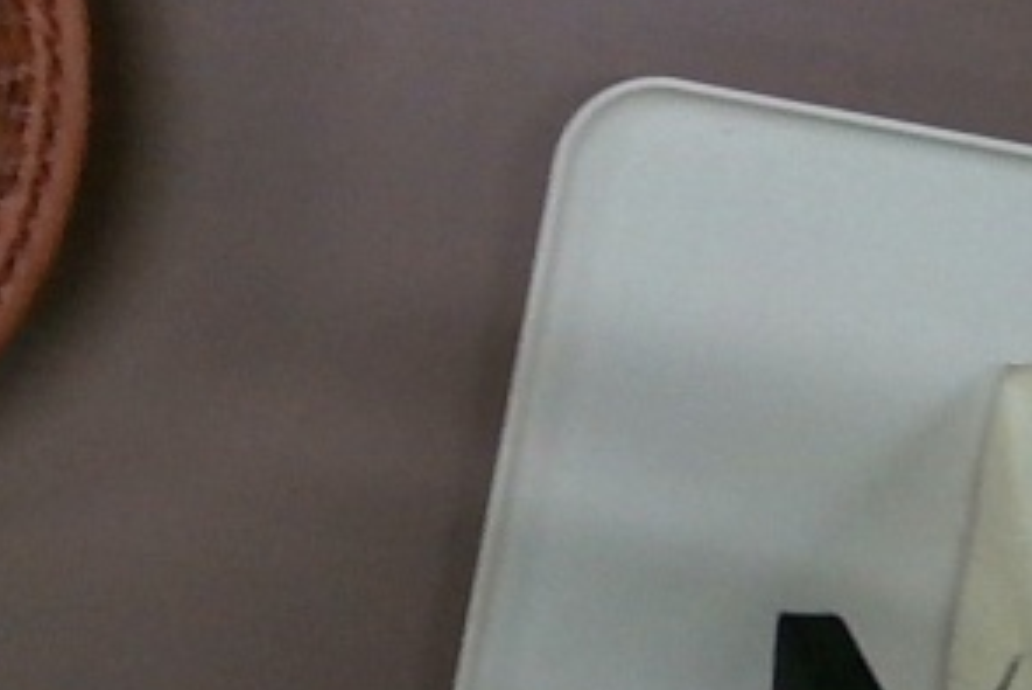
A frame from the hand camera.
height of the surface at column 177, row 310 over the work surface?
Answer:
Its height is 0.000m.
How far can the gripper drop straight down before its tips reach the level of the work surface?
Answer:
The drop is 0.305m.
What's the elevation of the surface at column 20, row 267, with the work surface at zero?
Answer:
Its height is 0.059m.
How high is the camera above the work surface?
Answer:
The camera is at 0.461m.
